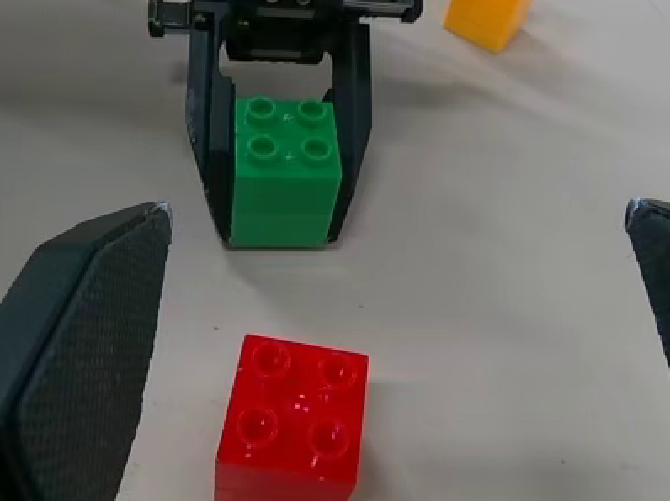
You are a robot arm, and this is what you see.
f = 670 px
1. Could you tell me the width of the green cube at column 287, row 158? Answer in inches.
1.2 inches
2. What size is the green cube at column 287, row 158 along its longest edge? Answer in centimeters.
4.6 centimeters
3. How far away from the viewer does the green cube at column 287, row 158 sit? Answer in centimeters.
19.8 centimeters
